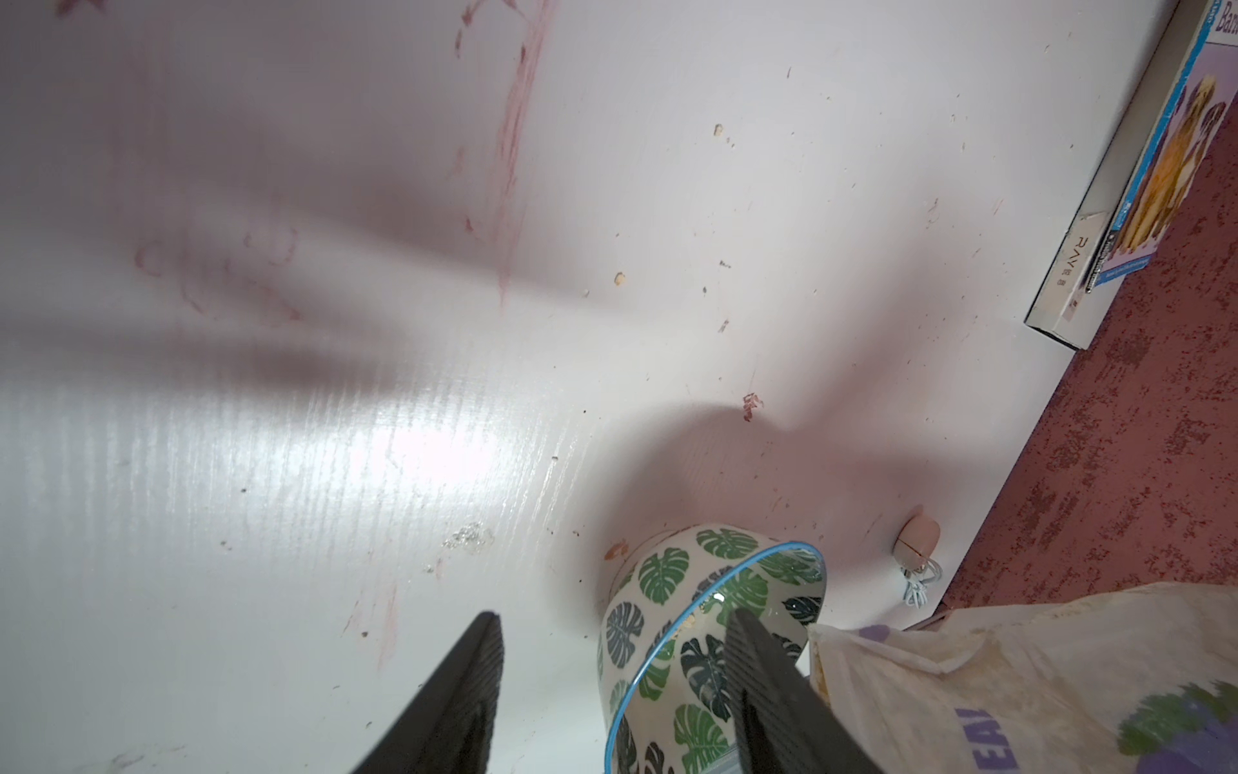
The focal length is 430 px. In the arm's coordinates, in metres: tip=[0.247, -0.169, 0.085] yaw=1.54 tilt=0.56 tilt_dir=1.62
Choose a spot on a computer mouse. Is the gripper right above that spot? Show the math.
Computer mouse: pixel (917, 535)
Spot straight below the gripper: (501, 460)
Error right in the picture ≈ 0.362 m
Error up in the picture ≈ -0.197 m
Picture right, in the arm's axes = (cos(yaw), sin(yaw)) = (cos(1.54), sin(1.54)) = (0.031, 1.000)
Picture up, in the arm's axes = (-sin(yaw), cos(yaw)) = (-1.000, 0.031)
Move = error right × picture right + error up × picture up = 0.362 × (0.031, 1.000) + (-0.197) × (-1.000, 0.031) = (0.208, 0.356) m
Goal = tip + move = (0.247, -0.169) + (0.208, 0.356) = (0.455, 0.187) m
Distance to move = √(0.208² + 0.356²) = 0.412 m
Lined up (within 0.02 m)? 0.412 ≥ 0.02, so no
